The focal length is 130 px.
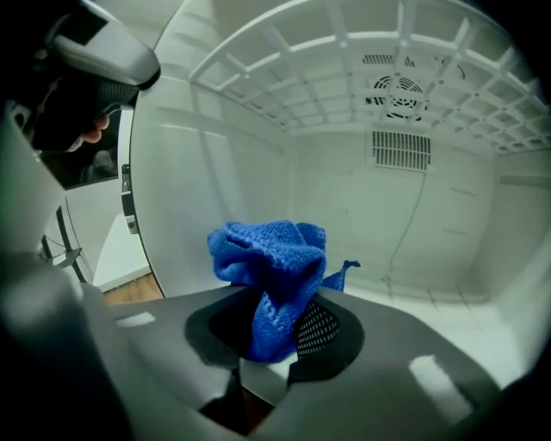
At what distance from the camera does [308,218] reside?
8.64 inches

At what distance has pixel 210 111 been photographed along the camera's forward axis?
0.279 feet

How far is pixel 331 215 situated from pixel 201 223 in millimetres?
179

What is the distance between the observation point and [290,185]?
8.67 inches

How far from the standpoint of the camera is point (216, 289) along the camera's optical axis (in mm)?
78

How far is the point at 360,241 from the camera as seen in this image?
0.596 feet

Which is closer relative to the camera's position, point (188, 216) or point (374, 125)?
point (188, 216)

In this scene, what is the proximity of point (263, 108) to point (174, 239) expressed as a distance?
159 millimetres

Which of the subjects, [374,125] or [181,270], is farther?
[374,125]

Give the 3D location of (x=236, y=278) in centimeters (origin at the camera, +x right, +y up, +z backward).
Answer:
(-3.1, -4.6, -9.0)

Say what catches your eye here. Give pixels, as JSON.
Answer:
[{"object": "fridge floor", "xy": [448, 302]}, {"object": "white rack", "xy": [344, 70]}, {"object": "fan", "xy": [402, 84]}, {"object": "blue cloth", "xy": [271, 259]}]

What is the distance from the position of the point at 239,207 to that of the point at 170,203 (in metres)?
0.070

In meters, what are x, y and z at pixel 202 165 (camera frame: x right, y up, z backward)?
(-0.061, 0.043, -0.094)

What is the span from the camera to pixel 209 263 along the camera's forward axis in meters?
0.118

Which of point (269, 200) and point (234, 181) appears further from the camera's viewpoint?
point (269, 200)

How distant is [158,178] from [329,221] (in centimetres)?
21.4

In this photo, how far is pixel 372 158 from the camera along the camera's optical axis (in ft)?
0.495

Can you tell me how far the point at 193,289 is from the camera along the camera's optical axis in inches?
4.05
